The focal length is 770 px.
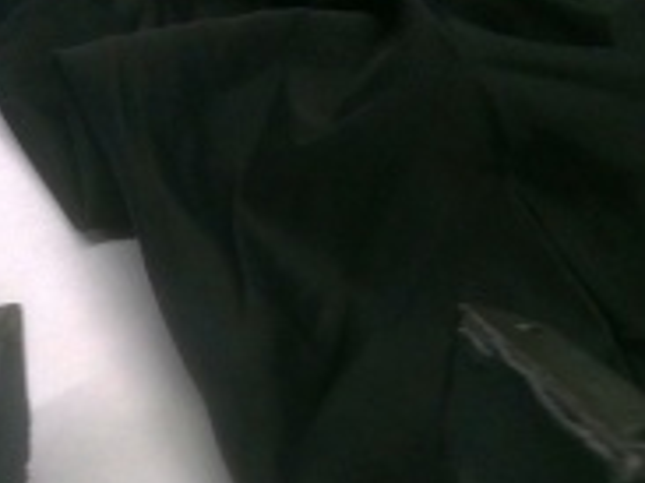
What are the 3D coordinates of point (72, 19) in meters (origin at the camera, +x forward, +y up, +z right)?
(0.160, 0.048, -0.053)

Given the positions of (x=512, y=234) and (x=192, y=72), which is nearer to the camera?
(x=192, y=72)

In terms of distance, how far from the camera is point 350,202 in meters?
0.147

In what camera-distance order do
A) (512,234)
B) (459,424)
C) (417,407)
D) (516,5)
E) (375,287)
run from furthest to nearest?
(516,5)
(512,234)
(375,287)
(417,407)
(459,424)

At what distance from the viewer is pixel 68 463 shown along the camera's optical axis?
111mm

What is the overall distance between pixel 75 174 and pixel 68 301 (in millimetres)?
24

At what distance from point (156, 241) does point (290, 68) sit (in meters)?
0.053

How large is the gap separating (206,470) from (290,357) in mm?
22

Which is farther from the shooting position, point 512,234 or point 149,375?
point 512,234

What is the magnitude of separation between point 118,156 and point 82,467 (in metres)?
0.054

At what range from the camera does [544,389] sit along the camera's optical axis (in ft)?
0.269

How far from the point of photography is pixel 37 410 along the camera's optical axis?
4.46 inches

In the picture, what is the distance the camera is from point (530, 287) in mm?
161

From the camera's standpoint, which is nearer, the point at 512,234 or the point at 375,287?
the point at 375,287

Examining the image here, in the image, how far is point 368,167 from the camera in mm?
149

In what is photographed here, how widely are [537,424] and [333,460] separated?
3.8cm

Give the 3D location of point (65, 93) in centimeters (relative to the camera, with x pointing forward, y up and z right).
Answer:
(14.1, 2.8, -4.9)

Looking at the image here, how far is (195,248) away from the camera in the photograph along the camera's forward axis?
128 millimetres

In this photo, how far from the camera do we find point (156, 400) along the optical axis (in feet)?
0.403

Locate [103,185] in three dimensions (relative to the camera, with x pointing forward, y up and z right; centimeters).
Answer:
(13.4, 1.0, -3.9)

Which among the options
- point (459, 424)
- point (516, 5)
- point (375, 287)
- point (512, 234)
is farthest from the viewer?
point (516, 5)

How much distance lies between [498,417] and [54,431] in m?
0.066

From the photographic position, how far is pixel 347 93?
0.529 feet
